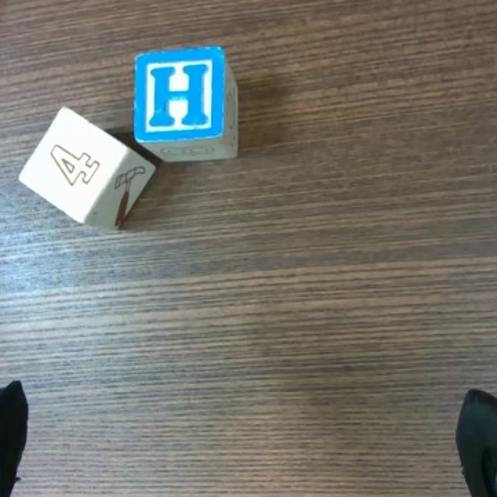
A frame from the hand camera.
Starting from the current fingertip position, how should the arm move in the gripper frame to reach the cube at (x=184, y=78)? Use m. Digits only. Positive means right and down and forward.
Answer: [-0.020, -0.061, +0.084]
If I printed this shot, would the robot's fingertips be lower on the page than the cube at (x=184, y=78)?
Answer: yes
